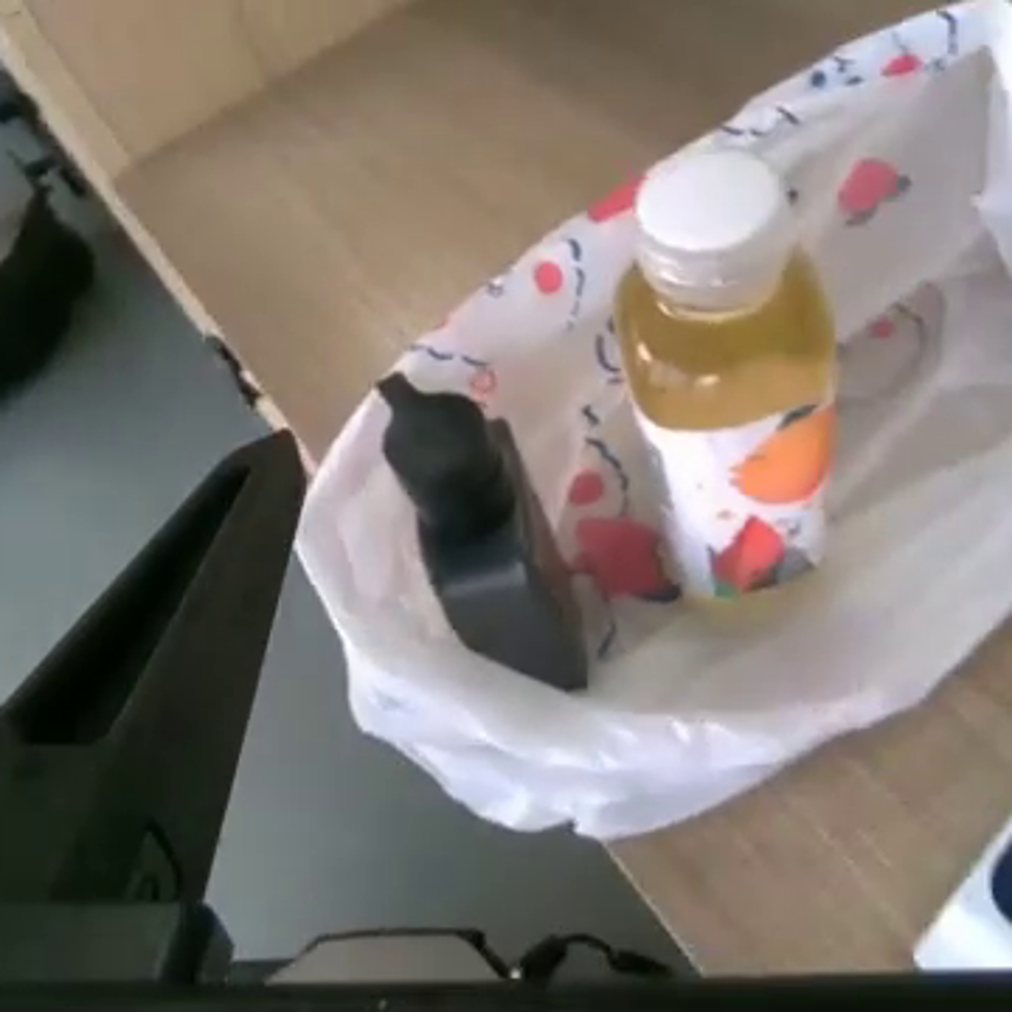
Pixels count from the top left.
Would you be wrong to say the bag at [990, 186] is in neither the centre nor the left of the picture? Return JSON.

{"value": "no"}

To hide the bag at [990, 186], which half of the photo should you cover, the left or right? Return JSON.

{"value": "right"}

